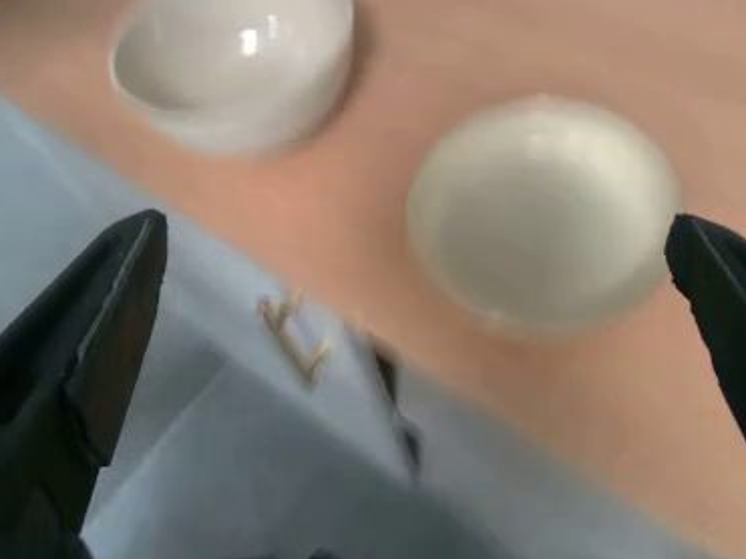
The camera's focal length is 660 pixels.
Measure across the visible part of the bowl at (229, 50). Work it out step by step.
Actual size ≈ 14.9 cm
Edge pixels: (111, 50), (350, 50)
Size in pixels = 350 − 111 = 239 px
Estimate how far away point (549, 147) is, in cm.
38.9
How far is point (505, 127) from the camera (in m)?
0.390
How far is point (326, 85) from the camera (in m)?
0.381
